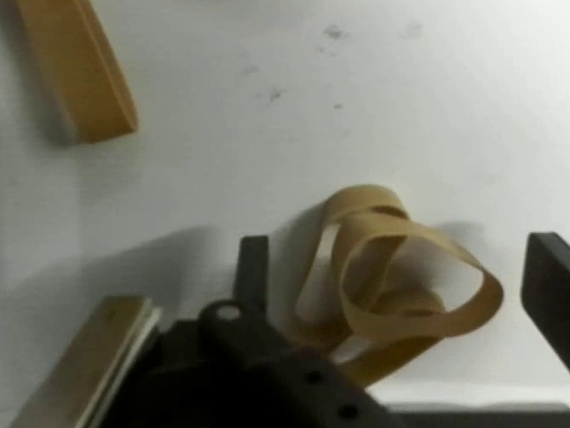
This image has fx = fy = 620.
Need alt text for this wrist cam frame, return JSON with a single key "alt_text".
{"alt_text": "Wide loops of stretchy-looking band on a pale surface, with dark gripper parts at the bottom and right edges."}
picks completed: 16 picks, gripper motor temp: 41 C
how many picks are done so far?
16 picks have been completed so far.
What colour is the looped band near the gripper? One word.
Tan
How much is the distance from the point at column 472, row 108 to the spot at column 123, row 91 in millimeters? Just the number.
94
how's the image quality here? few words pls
Soft focus, a bit grainy
